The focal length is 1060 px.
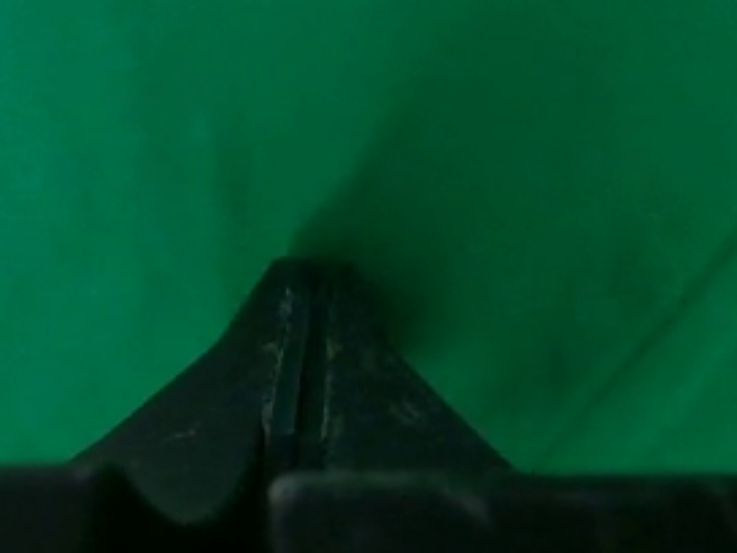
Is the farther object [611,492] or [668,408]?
[668,408]

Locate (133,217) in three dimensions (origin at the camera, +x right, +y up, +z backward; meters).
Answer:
(-0.033, 0.009, -0.150)

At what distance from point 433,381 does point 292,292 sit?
0.033m

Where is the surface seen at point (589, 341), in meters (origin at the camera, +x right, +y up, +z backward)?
(0.030, -0.009, -0.145)

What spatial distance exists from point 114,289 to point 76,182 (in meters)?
0.018

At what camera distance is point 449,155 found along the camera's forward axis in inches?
5.29

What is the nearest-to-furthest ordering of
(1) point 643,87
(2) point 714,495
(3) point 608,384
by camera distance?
(2) point 714,495 → (1) point 643,87 → (3) point 608,384

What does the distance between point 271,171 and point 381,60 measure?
0.074 feet

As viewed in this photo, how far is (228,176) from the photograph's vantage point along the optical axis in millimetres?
143

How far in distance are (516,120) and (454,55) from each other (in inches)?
0.44

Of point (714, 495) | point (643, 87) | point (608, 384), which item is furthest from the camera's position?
point (608, 384)

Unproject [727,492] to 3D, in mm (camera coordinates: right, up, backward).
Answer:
(11, -7, -34)

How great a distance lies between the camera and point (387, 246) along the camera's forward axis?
0.143m

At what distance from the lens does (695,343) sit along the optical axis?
5.57 inches

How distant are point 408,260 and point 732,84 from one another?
0.047 metres

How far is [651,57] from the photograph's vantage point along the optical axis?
123 millimetres

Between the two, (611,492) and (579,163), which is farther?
(579,163)

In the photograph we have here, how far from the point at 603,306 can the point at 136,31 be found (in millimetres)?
71

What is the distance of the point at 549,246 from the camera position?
138mm

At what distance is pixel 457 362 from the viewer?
15.0 cm

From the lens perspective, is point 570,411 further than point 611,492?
Yes

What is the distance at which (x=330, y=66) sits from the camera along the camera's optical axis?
0.432ft

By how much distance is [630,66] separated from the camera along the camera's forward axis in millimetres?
124
